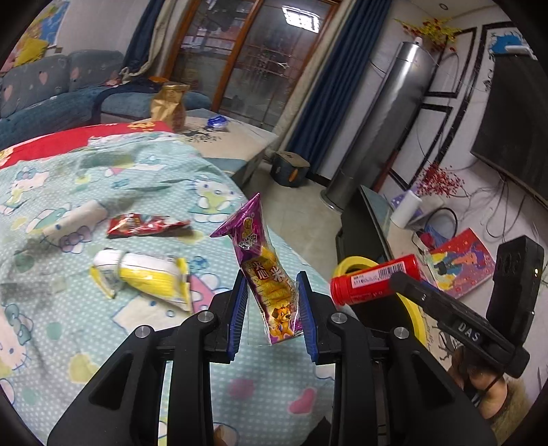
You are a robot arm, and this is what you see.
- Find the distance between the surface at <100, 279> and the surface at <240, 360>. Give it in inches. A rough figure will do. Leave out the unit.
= 6
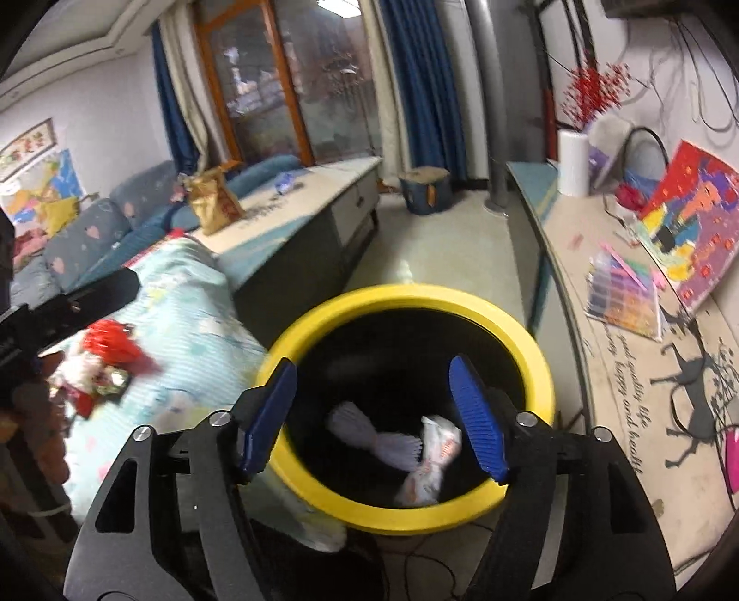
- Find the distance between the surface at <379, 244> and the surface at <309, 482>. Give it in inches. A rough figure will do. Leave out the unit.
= 55
